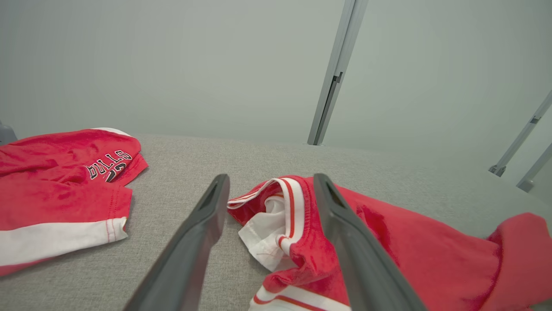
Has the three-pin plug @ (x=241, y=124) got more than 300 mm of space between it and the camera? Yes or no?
There isn't a three-pin plug in this view.

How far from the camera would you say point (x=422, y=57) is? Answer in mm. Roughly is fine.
700 mm

